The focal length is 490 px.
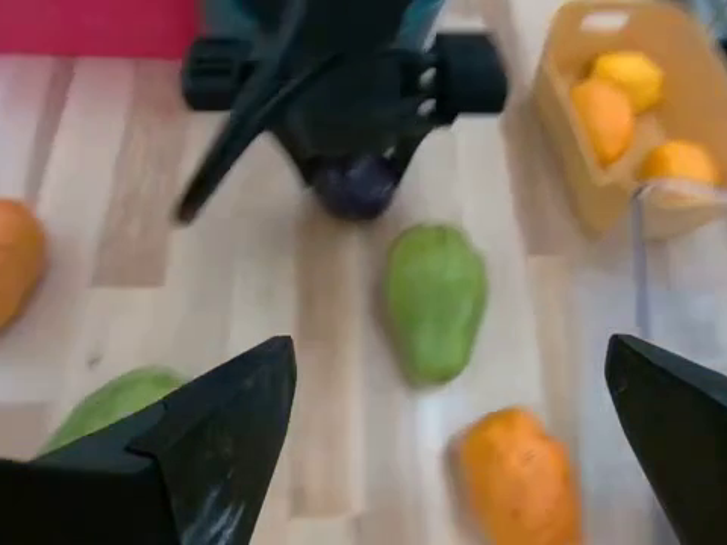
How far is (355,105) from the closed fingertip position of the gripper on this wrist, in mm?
156

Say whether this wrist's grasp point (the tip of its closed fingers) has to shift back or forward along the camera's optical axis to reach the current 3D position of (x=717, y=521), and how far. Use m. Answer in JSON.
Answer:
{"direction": "back", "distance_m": 0.038}

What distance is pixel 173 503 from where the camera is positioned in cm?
6.3

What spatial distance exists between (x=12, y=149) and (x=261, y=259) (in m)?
0.20

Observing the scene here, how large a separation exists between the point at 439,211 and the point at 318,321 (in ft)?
0.43

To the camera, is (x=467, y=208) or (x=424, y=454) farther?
(x=467, y=208)

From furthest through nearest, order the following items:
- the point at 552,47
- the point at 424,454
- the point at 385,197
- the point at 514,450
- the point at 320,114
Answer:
the point at 552,47, the point at 385,197, the point at 424,454, the point at 514,450, the point at 320,114

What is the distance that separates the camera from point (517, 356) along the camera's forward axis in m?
0.35

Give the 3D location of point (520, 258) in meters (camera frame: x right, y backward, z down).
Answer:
(0.124, -0.380, -0.011)

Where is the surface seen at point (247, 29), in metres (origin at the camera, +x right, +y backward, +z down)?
(-0.088, -0.388, -0.187)

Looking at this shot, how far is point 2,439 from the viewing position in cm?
29.7

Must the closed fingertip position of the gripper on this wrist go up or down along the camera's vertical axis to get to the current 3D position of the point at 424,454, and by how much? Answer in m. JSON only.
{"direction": "down", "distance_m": 0.097}

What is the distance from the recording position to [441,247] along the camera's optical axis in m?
0.32

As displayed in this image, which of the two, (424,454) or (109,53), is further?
(109,53)

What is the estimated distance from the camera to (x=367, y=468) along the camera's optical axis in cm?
30.6

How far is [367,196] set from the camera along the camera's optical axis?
0.34 m

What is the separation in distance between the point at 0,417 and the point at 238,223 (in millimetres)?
182

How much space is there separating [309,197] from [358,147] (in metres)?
0.14

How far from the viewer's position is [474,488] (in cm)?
28.3

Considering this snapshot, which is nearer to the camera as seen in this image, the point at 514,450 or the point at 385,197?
the point at 514,450

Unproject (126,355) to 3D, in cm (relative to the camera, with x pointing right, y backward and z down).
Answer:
(-14.8, -32.2, 5.2)

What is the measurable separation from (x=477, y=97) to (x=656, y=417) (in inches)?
9.13

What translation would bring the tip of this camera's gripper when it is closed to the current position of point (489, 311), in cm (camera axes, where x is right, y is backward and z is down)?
(7.4, -25.1, 0.9)

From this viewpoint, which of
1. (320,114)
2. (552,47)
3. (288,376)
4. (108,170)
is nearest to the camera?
(288,376)

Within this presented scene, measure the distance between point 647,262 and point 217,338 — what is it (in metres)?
0.34

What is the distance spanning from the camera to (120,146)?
388 mm

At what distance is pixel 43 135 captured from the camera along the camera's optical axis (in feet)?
1.26
